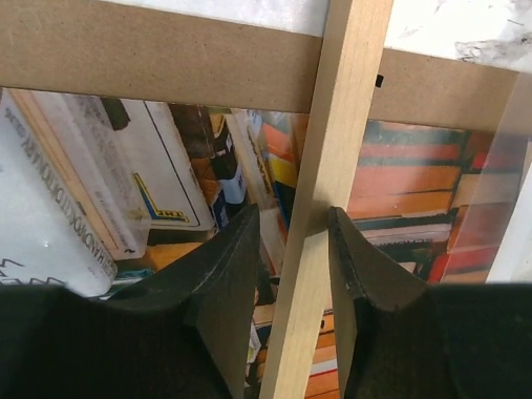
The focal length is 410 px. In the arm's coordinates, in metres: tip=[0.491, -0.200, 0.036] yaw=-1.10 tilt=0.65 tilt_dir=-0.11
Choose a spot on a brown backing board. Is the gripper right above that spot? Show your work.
Brown backing board: pixel (43, 40)
Where the gripper would land: (284, 205)
Error right in the picture ≈ -0.069 m
Error up in the picture ≈ 0.062 m
Picture right, in the arm's axes = (cos(yaw), sin(yaw)) = (cos(-1.10), sin(-1.10)) = (0.454, -0.891)
Picture up, in the arm's axes = (-sin(yaw), cos(yaw)) = (0.891, 0.454)
Move = error right × picture right + error up × picture up = -0.069 × (0.454, -0.891) + 0.062 × (0.891, 0.454) = (0.024, 0.090) m
Target = tip + move = (0.491, -0.200) + (0.024, 0.090) = (0.515, -0.110) m
Length of the move = √(0.024² + 0.090²) = 0.093 m
Lined up (within 0.02 m)? 0.093 ≥ 0.02, so no
